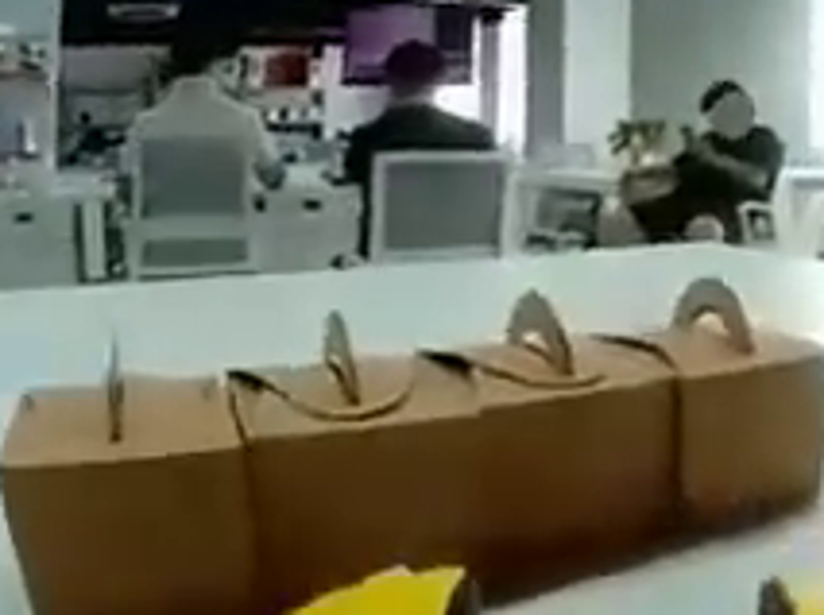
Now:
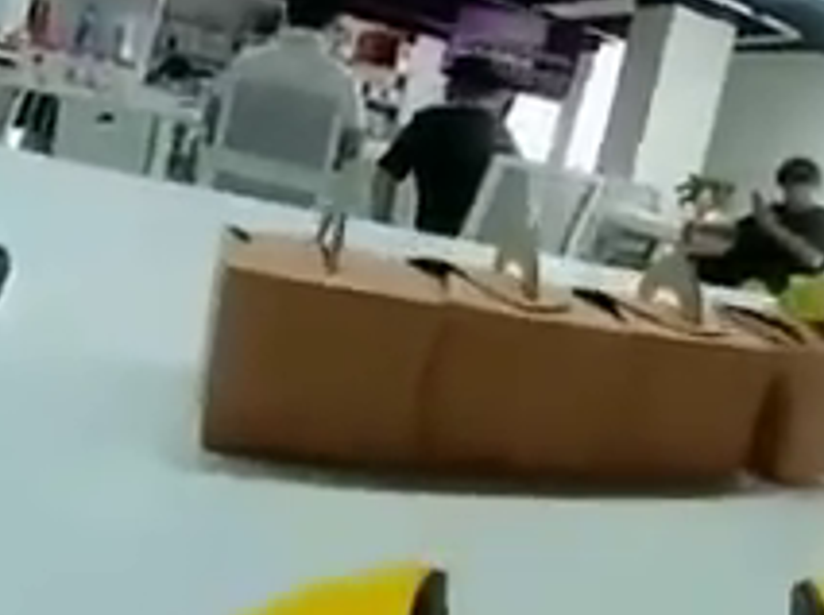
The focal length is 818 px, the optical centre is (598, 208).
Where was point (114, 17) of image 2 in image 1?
[9, 114]
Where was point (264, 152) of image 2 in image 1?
[185, 211]
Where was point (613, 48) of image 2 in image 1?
[515, 14]
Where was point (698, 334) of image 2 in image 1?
[566, 386]
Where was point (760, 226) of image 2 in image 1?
[697, 159]
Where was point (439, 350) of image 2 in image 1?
[256, 495]
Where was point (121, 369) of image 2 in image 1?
out of view
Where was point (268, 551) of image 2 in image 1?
out of view
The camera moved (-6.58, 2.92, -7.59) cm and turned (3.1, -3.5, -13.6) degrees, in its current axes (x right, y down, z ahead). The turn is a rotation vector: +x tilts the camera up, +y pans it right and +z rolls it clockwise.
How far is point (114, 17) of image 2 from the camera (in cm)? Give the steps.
Match in image 1: (9, 114)
Lens distortion: too large to triangulate
Estimated depth ≈ 334.7 cm
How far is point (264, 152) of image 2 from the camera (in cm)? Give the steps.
Match in image 1: (185, 211)
Lens distortion: too large to triangulate
Estimated depth ≈ 269.9 cm
